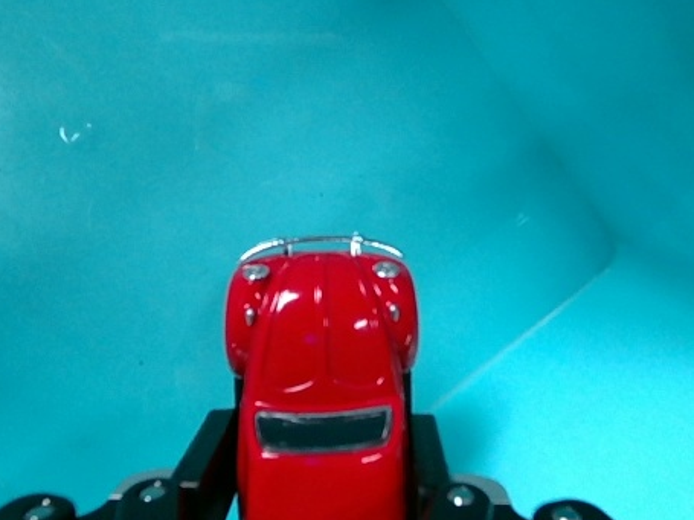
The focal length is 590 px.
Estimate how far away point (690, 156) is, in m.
0.130
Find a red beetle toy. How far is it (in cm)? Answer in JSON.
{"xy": [321, 316], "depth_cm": 13.3}
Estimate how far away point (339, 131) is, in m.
0.187
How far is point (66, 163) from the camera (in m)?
0.177
